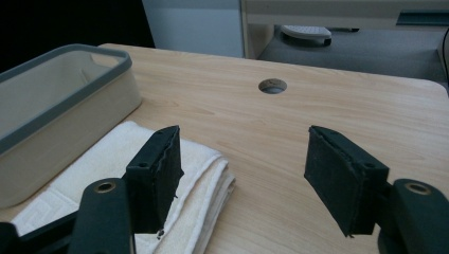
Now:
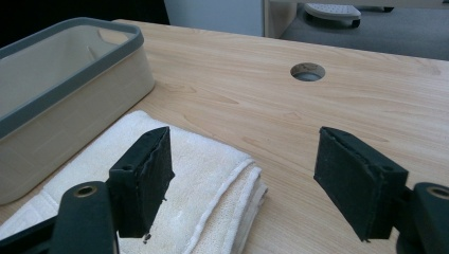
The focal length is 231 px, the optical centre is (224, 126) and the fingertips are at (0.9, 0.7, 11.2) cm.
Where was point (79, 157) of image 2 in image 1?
[81, 159]
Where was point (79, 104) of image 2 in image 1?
[77, 118]
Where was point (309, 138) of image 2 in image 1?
[272, 139]
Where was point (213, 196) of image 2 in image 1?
[190, 182]
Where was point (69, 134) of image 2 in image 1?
[68, 145]
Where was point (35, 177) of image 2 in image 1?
[38, 182]
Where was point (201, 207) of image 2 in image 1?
[180, 191]
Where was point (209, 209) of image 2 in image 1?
[186, 191]
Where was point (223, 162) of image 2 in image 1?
[198, 157]
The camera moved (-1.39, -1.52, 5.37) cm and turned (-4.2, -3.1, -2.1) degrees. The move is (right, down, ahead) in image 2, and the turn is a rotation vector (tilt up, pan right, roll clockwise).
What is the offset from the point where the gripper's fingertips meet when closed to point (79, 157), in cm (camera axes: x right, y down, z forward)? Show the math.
Same point in image 1: (81, 159)
Lens distortion: small
Without the rotation = (81, 159) rotated by (4.2, 3.1, 2.1) degrees = (98, 136)
Parallax in y = 136 - 157 = -21 px
Pixels from centre = 136 - 126 = 10 px
Depth = (focal length * move down - pixels from centre * move ahead) / parallax = (231 * (-1.52) - 10 * 5.37) / (-21) = (-351.12 - 53.7) / (-21) = -404.82 / (-21) = 19.3 cm
Right of the camera = (x - centre x) * depth / focal length = (79 - 224) * 19.3 / 231 = -12.1 cm
Down from the camera = (y - centre y) * depth / focal length = (157 - 126) * 19.3 / 231 = 2.6 cm
Offset = (right, down, depth) - fingertips = (-12.1, 2.6, 19.3) - (0.9, 0.7, 11.2) = (-13.0, 1.9, 8.1) cm
Between the fingers? no
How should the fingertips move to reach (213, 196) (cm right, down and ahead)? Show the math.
Same point in image 1: (190, 182)
Lens distortion: small
Without the rotation = (190, 182) rotated by (4.2, 3.1, 2.1) degrees = (201, 163)
Parallax in y = 163 - 196 = -33 px
Pixels from centre = 163 - 126 = 37 px
Depth = (focal length * move down - pixels from centre * move ahead) / parallax = (231 * (-1.52) - 37 * 5.37) / (-33) = (-351.12 - 198.69) / (-33) = -549.81 / (-33) = 16.7 cm
Right of the camera = (x - centre x) * depth / focal length = (213 - 224) * 16.7 / 231 = -0.8 cm
Down from the camera = (y - centre y) * depth / focal length = (196 - 126) * 16.7 / 231 = 5.1 cm
Offset = (right, down, depth) - fingertips = (-0.8, 5.1, 16.7) - (0.9, 0.7, 11.2) = (-1.7, 4.4, 5.5) cm
Between the fingers? no
